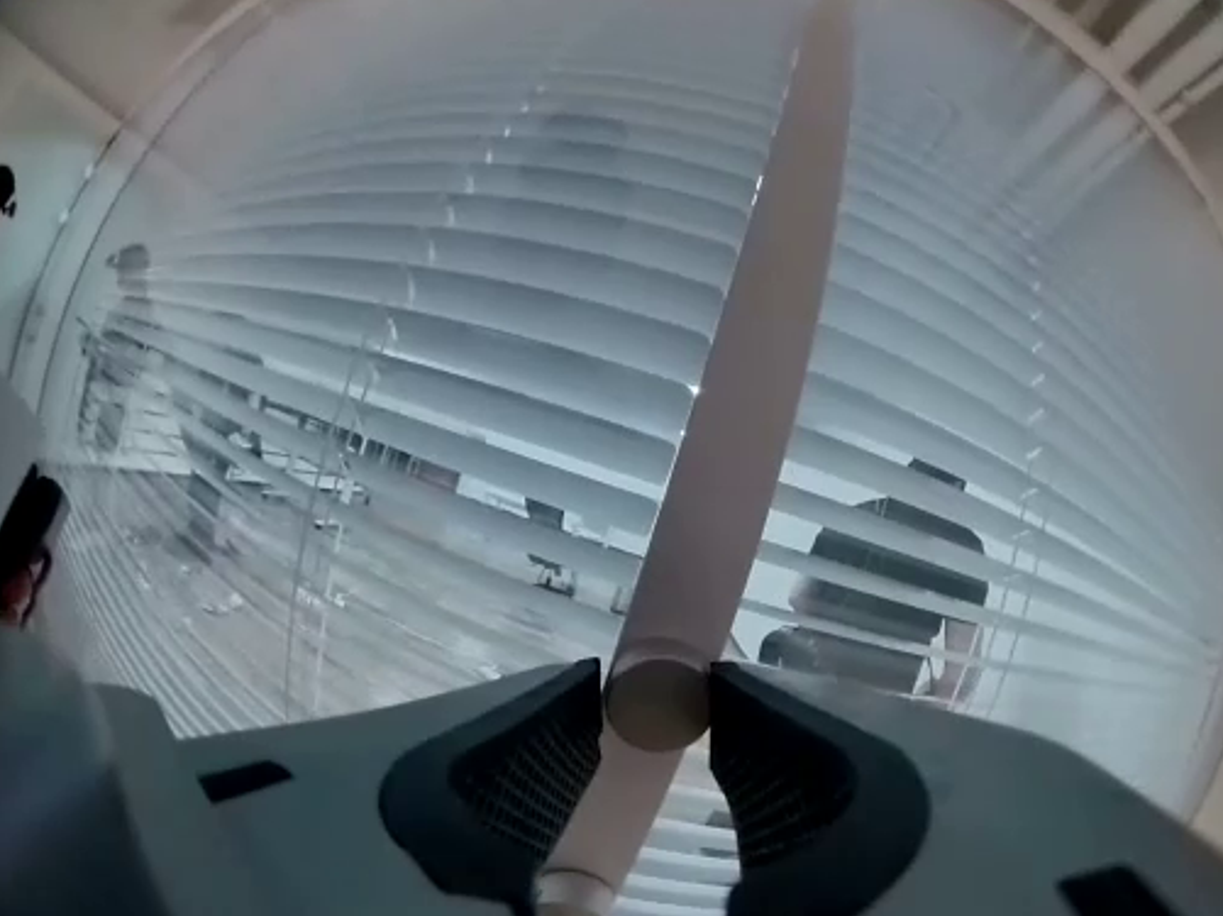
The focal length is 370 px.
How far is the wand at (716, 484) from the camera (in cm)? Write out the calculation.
Physical size ≈ 3.5 cm
Endpoints: (672, 471), (770, 502)
Size in pixels = √((770 − 672)² + (502 − 471)²) = 103 px
Distance = focal length × physical size / size in pixels = 370 × 3.5 / 103 = 12.6 cm
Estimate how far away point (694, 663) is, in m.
0.108
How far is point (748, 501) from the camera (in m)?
0.123
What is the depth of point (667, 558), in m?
0.122
